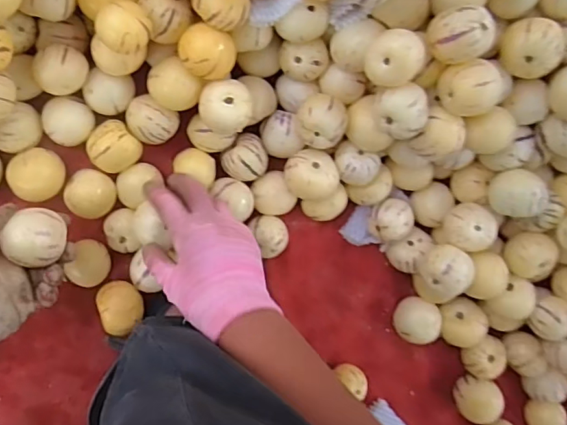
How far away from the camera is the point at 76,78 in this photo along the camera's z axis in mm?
447

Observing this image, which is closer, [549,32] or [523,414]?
[549,32]

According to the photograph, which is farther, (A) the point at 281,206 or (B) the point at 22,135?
(A) the point at 281,206

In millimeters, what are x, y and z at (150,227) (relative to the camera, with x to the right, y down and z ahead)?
(-130, 13, 482)

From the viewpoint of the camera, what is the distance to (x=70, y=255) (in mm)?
443

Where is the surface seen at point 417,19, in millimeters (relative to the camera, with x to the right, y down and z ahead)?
(120, -178, 462)

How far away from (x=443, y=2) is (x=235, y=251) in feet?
0.944

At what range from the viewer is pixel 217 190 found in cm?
52.5

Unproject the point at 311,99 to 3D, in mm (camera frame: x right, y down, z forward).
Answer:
(25, -112, 493)

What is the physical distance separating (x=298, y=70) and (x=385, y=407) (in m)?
0.422

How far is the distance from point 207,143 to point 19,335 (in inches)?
11.10

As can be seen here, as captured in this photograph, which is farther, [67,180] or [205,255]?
[67,180]

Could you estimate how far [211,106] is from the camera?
0.463m

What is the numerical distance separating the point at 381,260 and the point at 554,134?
22.6 cm

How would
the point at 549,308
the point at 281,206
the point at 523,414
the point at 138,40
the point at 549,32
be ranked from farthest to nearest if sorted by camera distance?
the point at 523,414
the point at 549,308
the point at 281,206
the point at 549,32
the point at 138,40

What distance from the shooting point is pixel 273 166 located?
1.786 ft

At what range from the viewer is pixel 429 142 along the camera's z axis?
0.491 metres

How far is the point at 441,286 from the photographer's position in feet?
1.868

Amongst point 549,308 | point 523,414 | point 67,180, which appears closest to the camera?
point 67,180

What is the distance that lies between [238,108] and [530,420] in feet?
1.829

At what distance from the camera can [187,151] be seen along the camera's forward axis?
526 mm

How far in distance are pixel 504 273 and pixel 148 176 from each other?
40.5 centimetres

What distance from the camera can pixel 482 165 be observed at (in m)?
0.574
